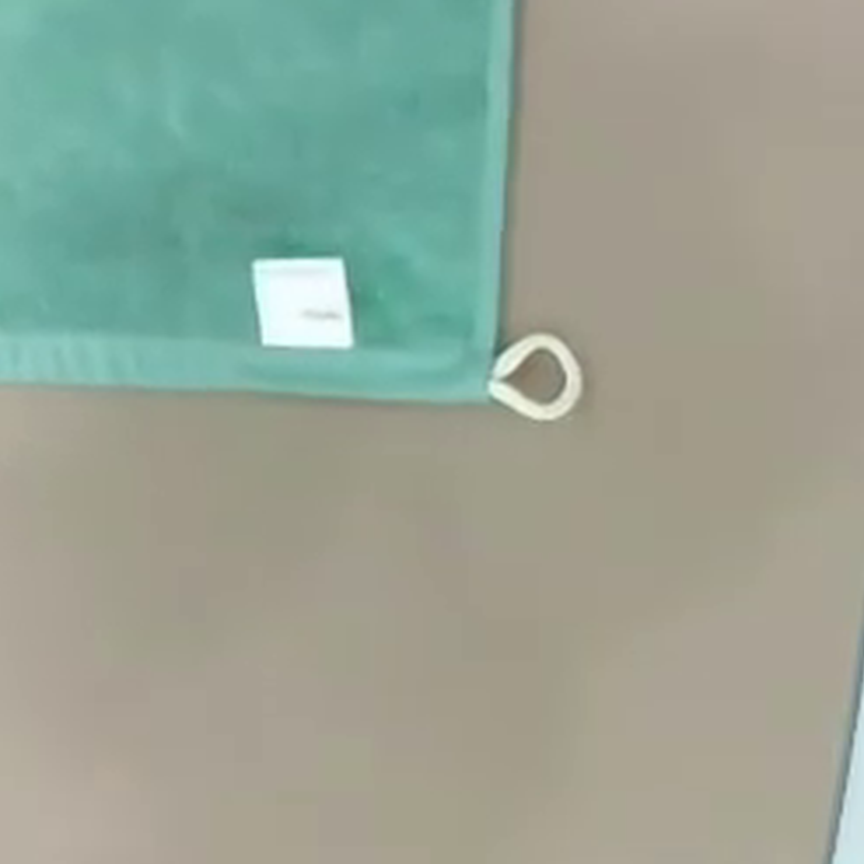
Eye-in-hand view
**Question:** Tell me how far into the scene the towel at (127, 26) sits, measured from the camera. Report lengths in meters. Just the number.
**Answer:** 0.434

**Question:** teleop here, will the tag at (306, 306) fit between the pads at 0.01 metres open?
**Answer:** nope

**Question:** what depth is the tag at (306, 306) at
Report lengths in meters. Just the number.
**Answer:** 0.437

